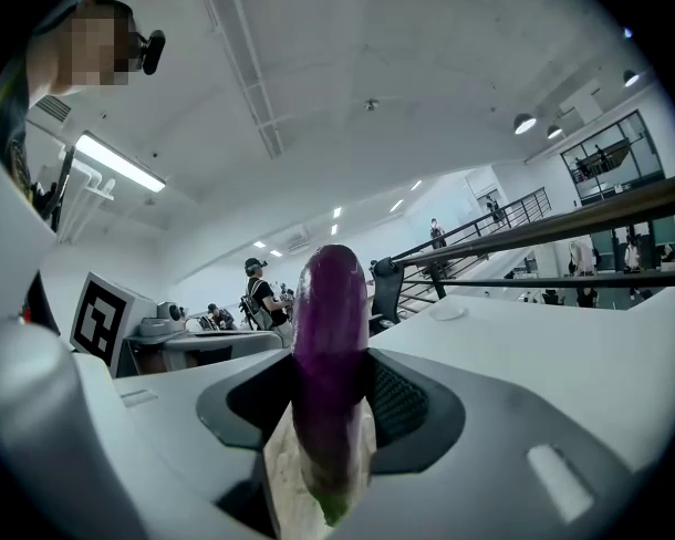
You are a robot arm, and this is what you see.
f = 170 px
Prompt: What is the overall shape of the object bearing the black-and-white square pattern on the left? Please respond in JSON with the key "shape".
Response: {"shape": "cube"}

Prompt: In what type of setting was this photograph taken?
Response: A bright indoor workspace

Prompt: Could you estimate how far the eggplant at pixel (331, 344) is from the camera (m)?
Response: 0.09 metres

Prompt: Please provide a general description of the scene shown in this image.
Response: A gripper with dark jaw pads holds a glossy purple vegetable upright in the foreground. Behind it are pale table surfaces, a cube bearing a black-and-white marker, and a dark railing. Several people are present in a bright, white-walled interior with ceiling lights.

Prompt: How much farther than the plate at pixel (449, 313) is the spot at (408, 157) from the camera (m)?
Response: 2.04 metres

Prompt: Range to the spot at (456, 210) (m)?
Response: 5.02 metres

